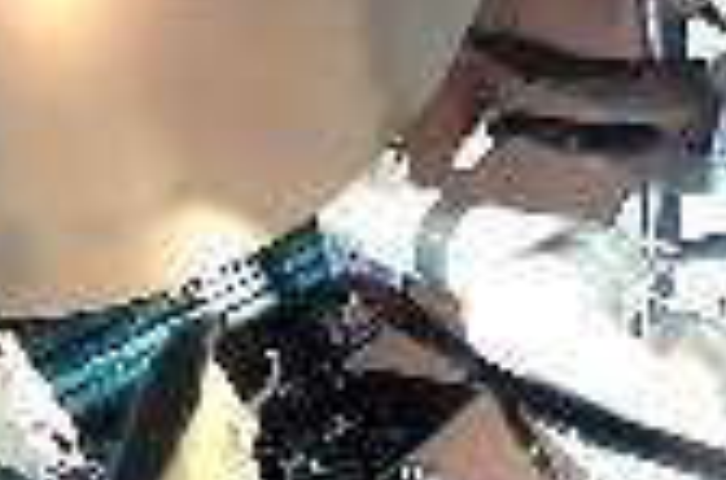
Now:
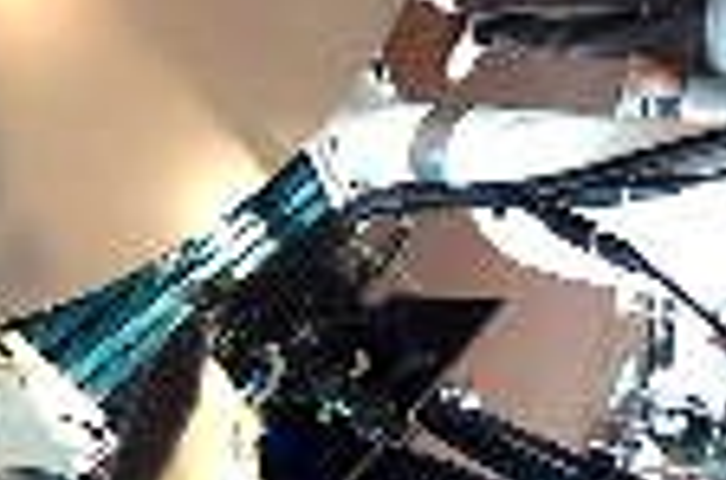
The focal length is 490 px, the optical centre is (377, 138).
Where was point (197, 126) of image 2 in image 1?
[222, 175]
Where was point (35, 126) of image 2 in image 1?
[77, 145]
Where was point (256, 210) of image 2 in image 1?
[260, 263]
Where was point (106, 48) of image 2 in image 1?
[157, 88]
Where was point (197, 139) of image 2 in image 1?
[220, 187]
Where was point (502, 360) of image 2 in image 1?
[465, 453]
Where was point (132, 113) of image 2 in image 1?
[168, 152]
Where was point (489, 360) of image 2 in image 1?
[453, 450]
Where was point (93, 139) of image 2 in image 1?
[128, 169]
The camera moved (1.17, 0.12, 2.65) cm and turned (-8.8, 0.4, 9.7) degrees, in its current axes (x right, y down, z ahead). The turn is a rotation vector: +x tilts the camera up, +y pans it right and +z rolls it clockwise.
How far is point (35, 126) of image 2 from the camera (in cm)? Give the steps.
In image 1: (77, 145)
Lens distortion: too large to triangulate
Estimated depth: about 27.0 cm
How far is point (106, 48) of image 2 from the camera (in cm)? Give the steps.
In image 1: (157, 88)
Lens distortion: too large to triangulate
Estimated depth: about 29.7 cm
